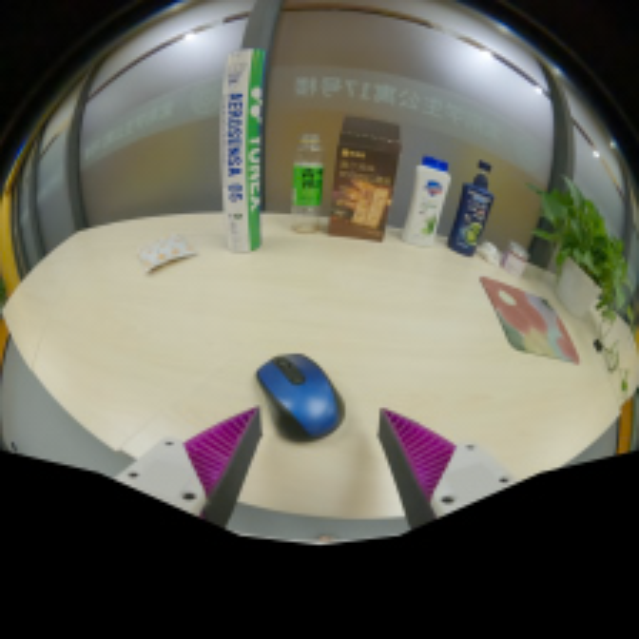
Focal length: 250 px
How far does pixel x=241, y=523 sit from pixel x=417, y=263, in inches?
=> 46.6
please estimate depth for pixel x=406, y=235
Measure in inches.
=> 19.7
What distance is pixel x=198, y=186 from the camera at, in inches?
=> 25.4
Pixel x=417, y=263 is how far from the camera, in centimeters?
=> 44.6
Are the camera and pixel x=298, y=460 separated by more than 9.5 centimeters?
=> yes
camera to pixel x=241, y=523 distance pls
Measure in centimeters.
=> 76.4
